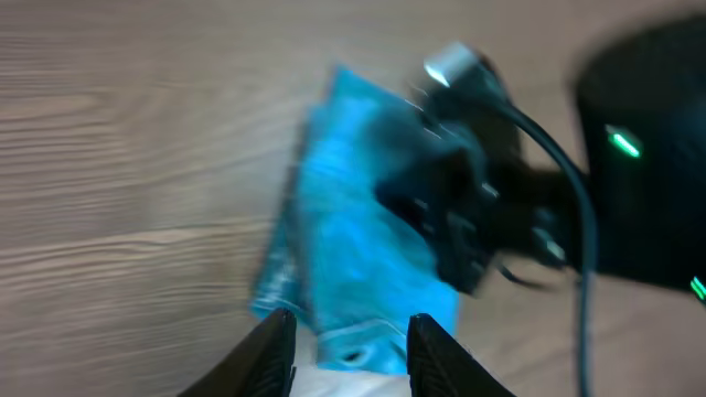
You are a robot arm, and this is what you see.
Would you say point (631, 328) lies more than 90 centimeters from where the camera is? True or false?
false

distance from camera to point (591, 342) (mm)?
I'd say 381 millimeters.

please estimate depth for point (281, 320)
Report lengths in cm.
Approximately 8.4 centimeters.

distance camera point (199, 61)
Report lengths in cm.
Its depth is about 32.4 centimeters.

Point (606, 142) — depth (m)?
Point (606, 142) sits about 0.131 meters away.

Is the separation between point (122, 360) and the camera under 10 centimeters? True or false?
false

